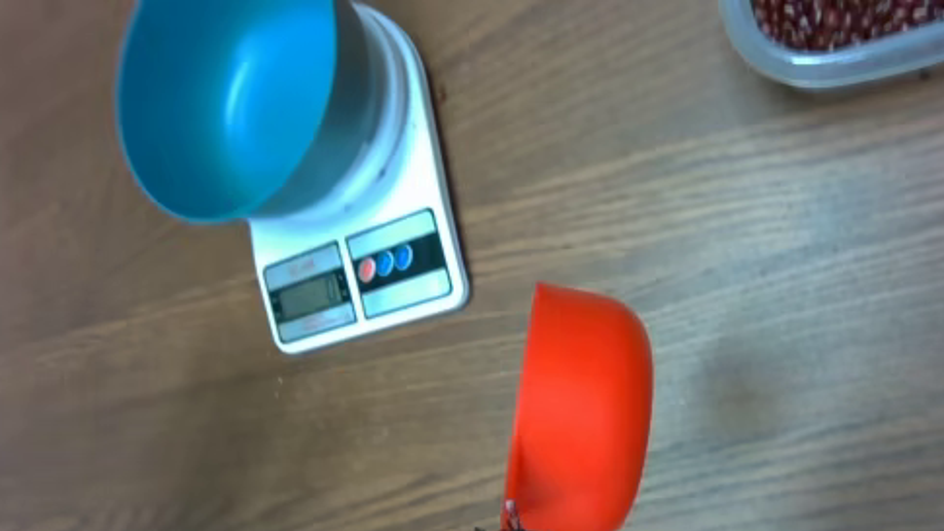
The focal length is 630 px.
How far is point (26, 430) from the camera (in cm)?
57.8
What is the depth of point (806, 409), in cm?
31.8
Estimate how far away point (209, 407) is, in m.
0.485
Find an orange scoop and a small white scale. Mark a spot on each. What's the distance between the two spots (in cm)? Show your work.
Orange scoop: at (584, 388), depth ≈ 12.4 cm
Small white scale: at (361, 255), depth ≈ 40.5 cm
Offset in the image plane ≈ 13.5 cm
Depth offset = 40.5 − 12.4 = 28.1 cm
Straight-line distance = √(offset in the image plane² + depth offset²) = √(13.5² + 28.1²) = 31.2 cm
